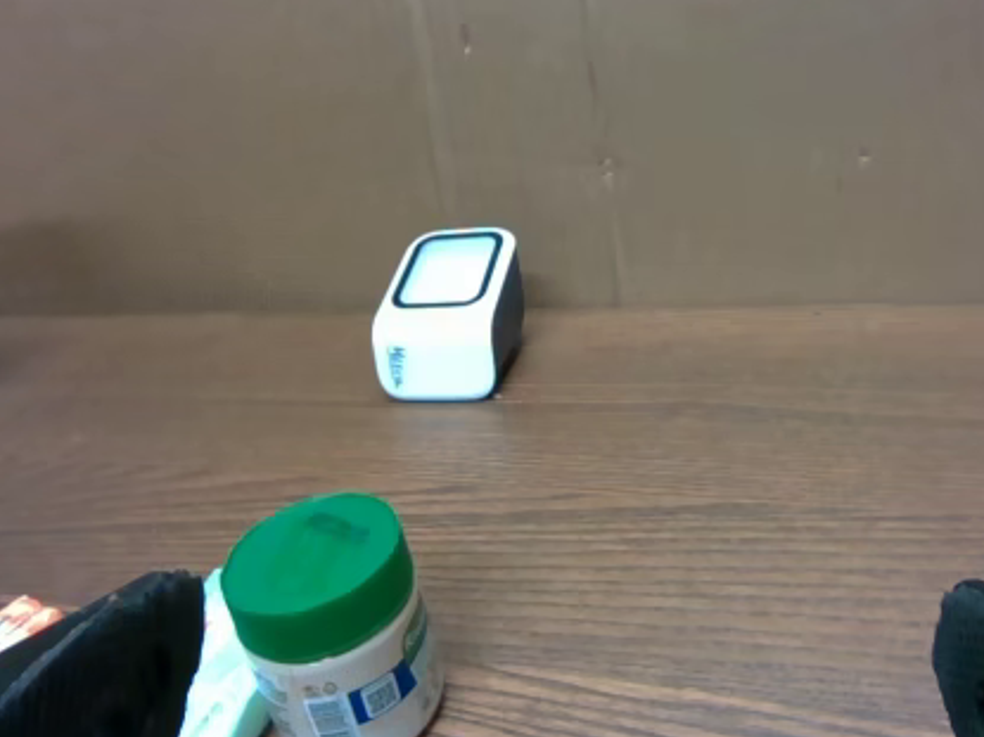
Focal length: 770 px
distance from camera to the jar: 267mm
